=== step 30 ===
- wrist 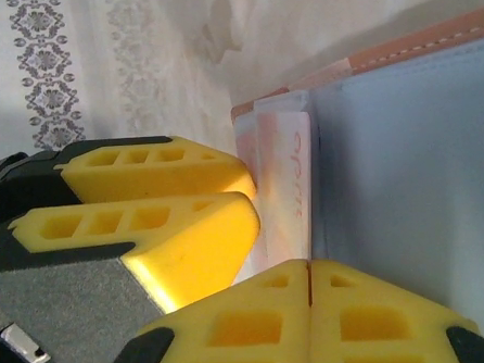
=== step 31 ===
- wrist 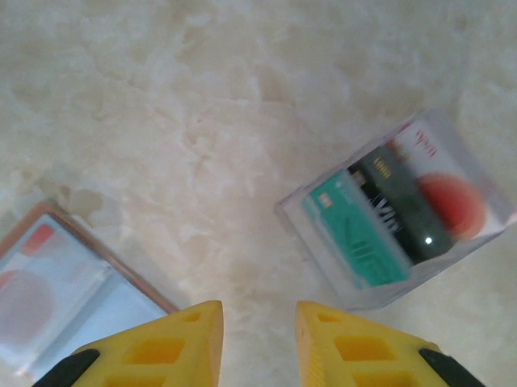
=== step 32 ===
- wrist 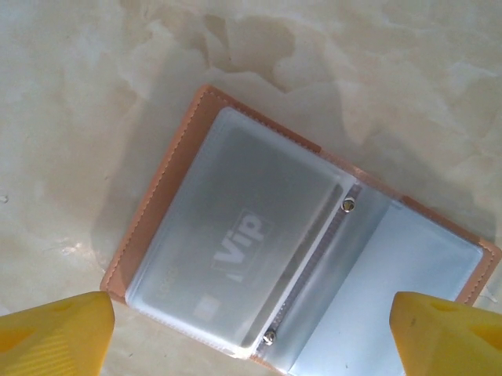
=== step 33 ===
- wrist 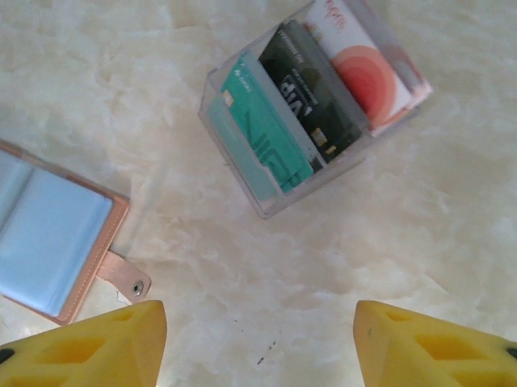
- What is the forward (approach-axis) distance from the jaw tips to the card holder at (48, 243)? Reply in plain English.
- About 13.4 centimeters along the axis.
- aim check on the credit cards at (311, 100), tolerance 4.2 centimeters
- Nope
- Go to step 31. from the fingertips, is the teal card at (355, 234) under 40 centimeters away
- Yep
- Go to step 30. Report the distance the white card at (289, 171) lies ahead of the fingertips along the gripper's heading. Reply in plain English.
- I'd say 2.8 centimeters.
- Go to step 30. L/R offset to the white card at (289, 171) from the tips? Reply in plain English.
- It's 0.5 centimeters to the left.
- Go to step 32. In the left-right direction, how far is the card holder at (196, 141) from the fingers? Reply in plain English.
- Estimate: 2.4 centimeters to the left.
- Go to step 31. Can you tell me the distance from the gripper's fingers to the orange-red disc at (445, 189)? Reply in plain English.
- That's about 18.3 centimeters.
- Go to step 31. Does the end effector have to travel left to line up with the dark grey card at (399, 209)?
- Nope
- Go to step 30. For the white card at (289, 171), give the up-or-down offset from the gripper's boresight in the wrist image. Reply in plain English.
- Go 1.1 centimeters up.
